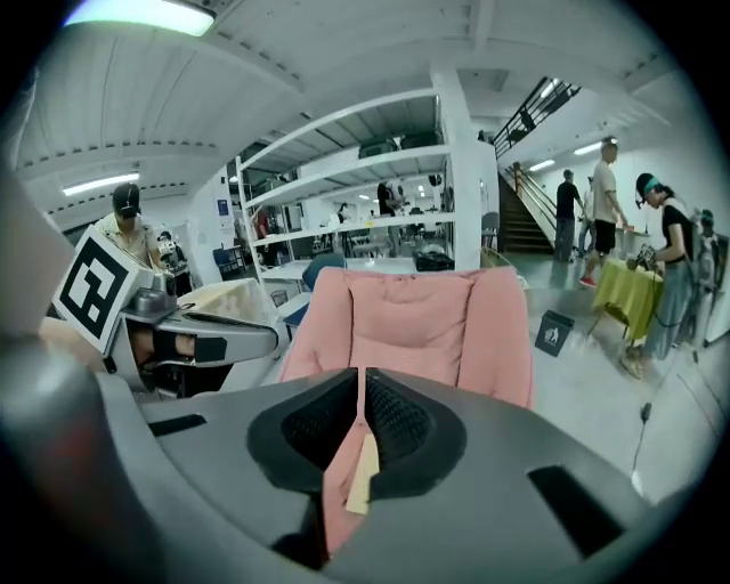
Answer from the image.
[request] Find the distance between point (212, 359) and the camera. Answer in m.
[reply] 0.101 m
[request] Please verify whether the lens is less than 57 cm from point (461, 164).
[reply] no
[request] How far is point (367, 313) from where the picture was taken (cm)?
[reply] 53.7 cm
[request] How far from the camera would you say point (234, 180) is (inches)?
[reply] 155.4 in
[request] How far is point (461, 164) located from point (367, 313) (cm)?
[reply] 129.3 cm
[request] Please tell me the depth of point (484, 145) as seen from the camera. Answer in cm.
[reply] 195.5 cm
